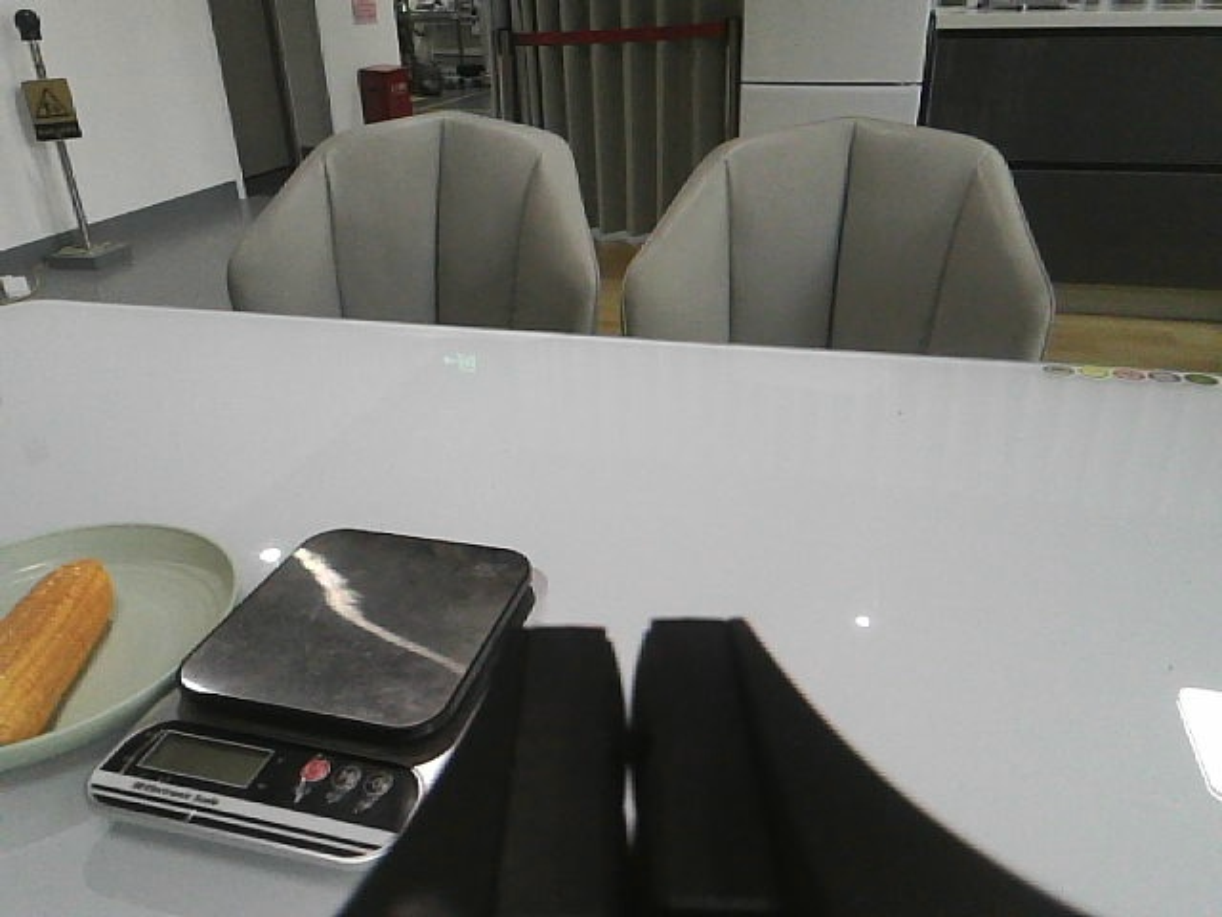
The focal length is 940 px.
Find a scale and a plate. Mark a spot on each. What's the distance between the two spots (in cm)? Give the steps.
Scale: at (319, 711), depth: about 41.7 cm
Plate: at (176, 581), depth: about 55.4 cm
Gap across the image: about 13.0 cm
Depth gap = 55.4 - 41.7 = 13.7 cm
Distance = sqrt(gap across the image^2 + depth gap^2) = sqrt(13.0^2 + 13.7^2) = 18.9 cm
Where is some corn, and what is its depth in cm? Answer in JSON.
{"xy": [52, 629], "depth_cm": 46.9}
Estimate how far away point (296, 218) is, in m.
1.232
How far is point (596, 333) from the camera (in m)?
1.152
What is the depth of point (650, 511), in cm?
64.1
